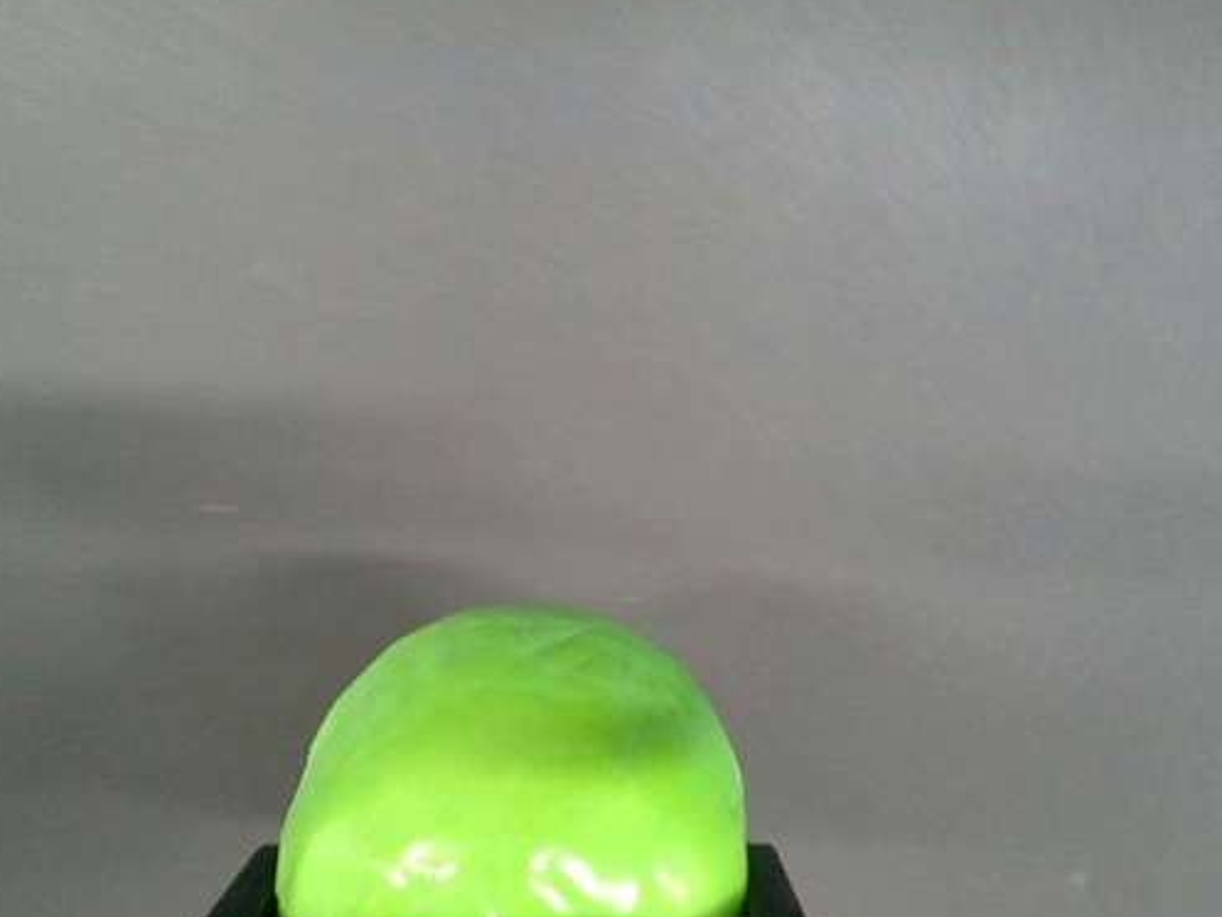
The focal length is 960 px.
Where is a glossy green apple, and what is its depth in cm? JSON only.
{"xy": [512, 876], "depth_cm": 12.1}
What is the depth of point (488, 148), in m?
0.232
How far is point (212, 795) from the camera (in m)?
0.284
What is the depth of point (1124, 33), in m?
0.233
